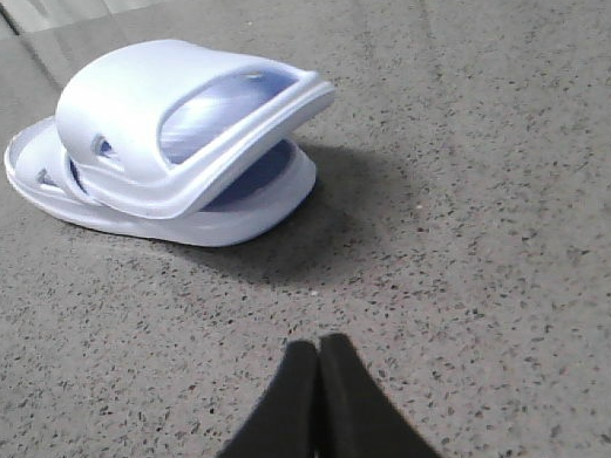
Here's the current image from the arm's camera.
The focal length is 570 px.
The spot at pixel (473, 163) has a depth from the camera of 10.9 inches.
The spot at pixel (175, 407) is at a depth of 9.2 inches.
Looking at the spot at pixel (115, 169) and the spot at pixel (427, 438), the camera sits closer to the spot at pixel (427, 438).
The depth of the spot at pixel (470, 244) is 9.4 inches.
The straight-line distance between the spot at pixel (470, 244) and the spot at pixel (473, 163) is 2.2 inches.
Along the camera's viewing axis, the spot at pixel (463, 369) is 7.8 inches out.
The spot at pixel (402, 143) lies at a distance from the spot at pixel (115, 169) of about 5.9 inches.
By my estimate, the spot at pixel (402, 143) is 12.3 inches from the camera.
